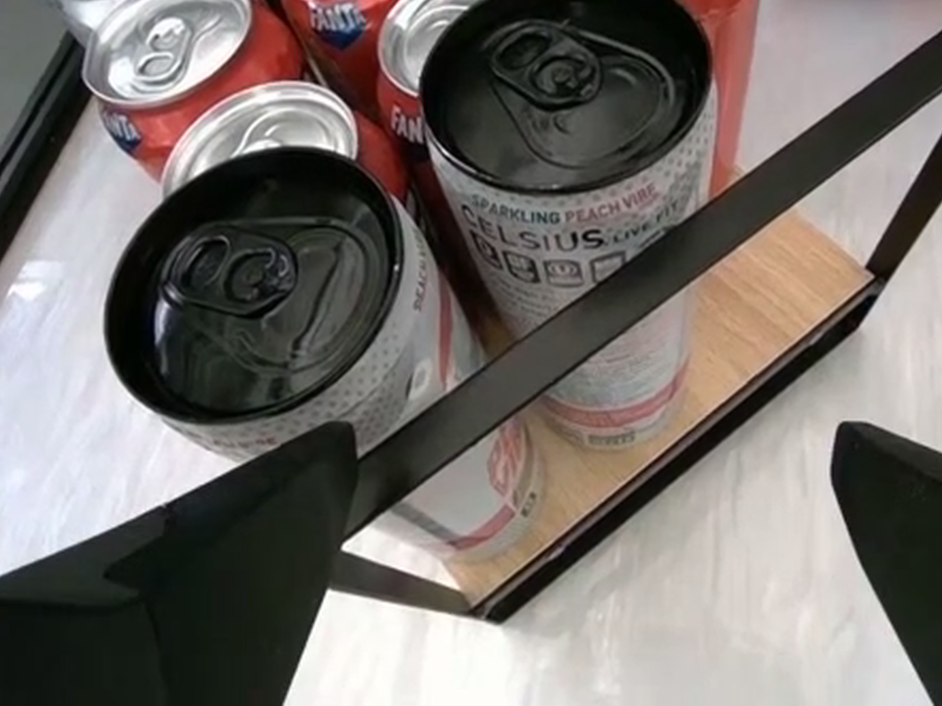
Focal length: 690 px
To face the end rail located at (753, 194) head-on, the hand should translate 0.034 m right and 0.035 m up.
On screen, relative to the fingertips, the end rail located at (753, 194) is higher.
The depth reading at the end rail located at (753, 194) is 0.133 m.
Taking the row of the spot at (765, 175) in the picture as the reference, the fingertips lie below it.
